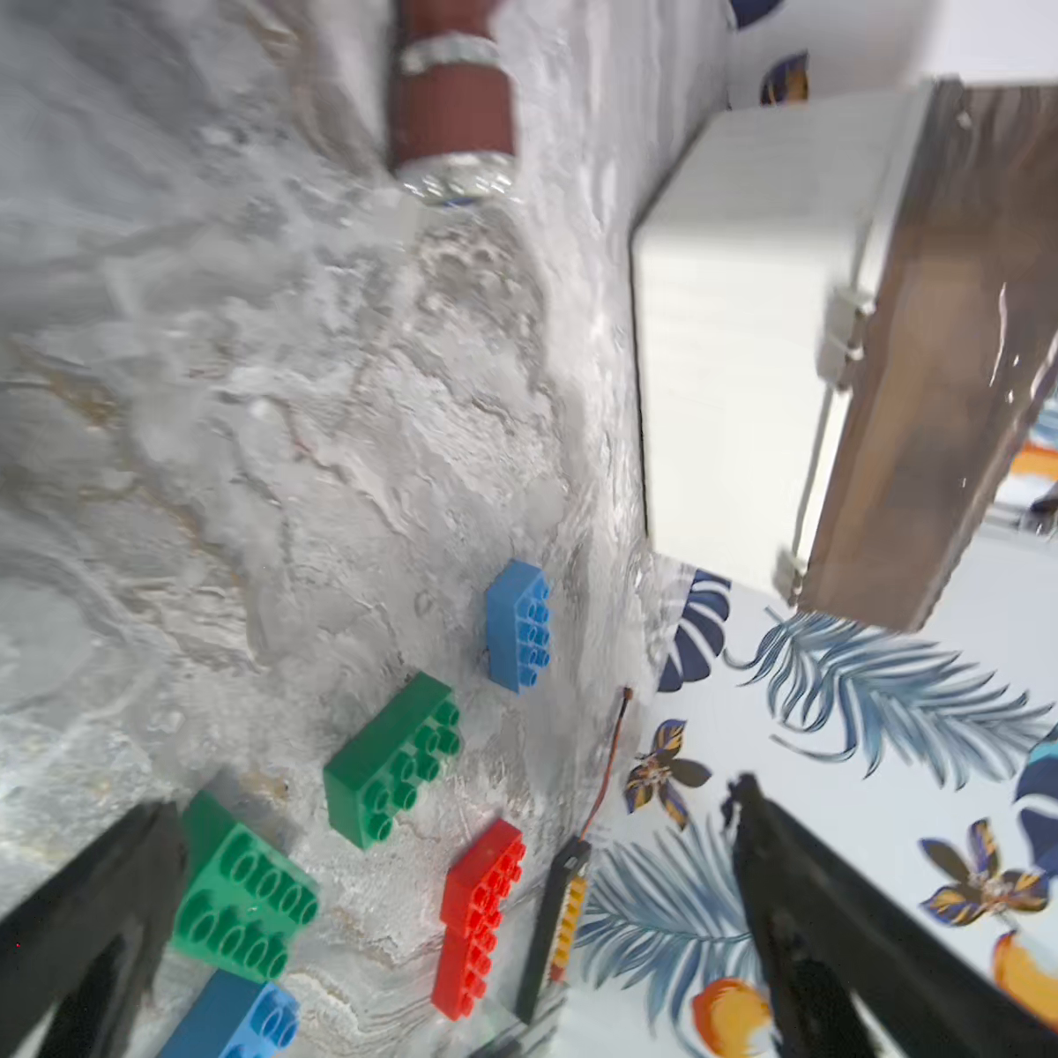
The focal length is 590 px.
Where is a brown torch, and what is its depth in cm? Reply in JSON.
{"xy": [457, 163], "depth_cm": 17.2}
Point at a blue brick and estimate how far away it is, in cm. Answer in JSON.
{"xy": [515, 600], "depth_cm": 30.6}
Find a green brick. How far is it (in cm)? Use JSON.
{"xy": [404, 747], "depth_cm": 24.3}
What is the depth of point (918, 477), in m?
0.356
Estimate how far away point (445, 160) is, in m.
0.171
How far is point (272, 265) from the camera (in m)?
0.164
